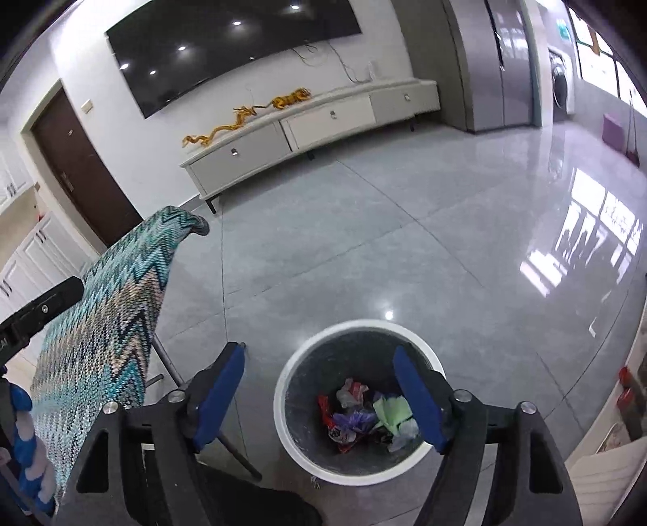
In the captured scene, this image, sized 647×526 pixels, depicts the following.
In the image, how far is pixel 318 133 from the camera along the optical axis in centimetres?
135.5

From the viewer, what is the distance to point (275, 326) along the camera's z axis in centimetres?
77.1

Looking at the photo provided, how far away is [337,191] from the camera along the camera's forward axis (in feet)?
3.876

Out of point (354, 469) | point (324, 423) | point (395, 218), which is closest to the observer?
point (354, 469)

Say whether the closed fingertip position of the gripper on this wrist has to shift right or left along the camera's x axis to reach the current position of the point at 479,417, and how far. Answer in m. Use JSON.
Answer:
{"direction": "right", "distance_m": 0.055}

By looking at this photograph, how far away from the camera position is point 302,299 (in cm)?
80.9

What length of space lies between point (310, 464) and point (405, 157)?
1.465 m

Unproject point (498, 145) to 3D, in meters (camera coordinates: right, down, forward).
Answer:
(1.169, -0.890, 1.131)

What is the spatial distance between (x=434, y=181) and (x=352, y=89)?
85.9cm

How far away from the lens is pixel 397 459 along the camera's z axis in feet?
0.826

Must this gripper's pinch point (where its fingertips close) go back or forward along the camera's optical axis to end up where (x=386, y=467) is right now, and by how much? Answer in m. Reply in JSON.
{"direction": "forward", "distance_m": 0.118}

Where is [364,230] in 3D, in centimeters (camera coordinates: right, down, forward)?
(17.3, -19.7, 93.6)

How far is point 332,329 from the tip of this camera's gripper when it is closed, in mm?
268

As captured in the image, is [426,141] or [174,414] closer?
[174,414]

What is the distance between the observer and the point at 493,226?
75.7 centimetres

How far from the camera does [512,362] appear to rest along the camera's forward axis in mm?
468

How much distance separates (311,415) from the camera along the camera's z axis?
402 millimetres

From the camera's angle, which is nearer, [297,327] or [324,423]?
[324,423]

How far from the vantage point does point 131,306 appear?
0.255 metres

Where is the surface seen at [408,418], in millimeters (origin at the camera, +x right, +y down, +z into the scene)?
(162, 247, 384)

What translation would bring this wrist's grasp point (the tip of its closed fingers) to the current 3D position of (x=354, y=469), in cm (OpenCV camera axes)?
(4.6, 21.5, 13.3)

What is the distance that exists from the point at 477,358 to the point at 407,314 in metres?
0.234

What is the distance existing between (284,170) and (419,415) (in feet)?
5.646

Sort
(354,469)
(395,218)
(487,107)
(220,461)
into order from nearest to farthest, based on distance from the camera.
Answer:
(354,469) < (220,461) < (395,218) < (487,107)

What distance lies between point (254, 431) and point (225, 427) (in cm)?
9.8

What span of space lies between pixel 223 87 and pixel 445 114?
1.588m

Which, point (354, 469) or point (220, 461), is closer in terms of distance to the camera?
point (354, 469)
